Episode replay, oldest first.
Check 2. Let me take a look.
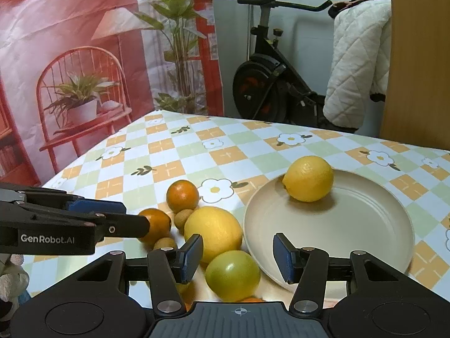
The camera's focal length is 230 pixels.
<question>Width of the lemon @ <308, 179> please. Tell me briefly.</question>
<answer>Approximately 6.2 centimetres.</answer>
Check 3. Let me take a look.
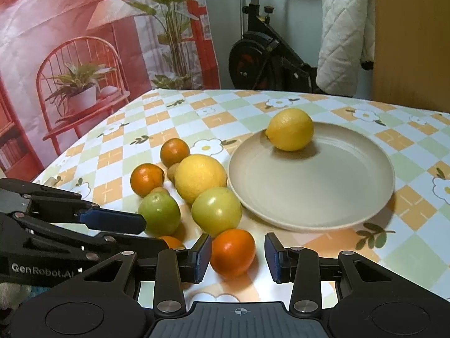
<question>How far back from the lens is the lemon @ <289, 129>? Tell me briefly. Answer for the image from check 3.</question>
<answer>Its depth is about 27.6 centimetres.</answer>
